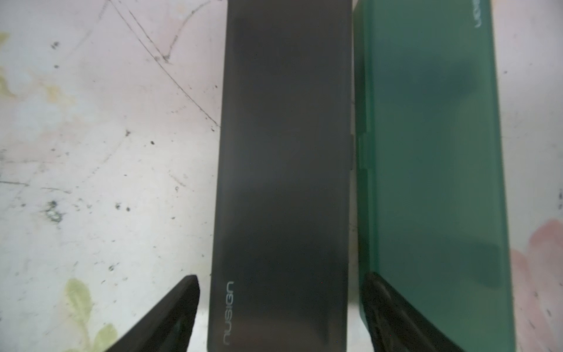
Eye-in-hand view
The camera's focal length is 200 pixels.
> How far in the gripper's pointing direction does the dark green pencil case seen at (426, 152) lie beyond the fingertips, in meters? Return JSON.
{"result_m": 0.034}
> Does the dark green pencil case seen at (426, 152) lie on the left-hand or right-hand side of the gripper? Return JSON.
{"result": "right"}
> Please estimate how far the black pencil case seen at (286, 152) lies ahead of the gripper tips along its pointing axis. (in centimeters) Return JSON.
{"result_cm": 3.3}
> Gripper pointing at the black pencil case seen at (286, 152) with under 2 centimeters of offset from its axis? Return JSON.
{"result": false}
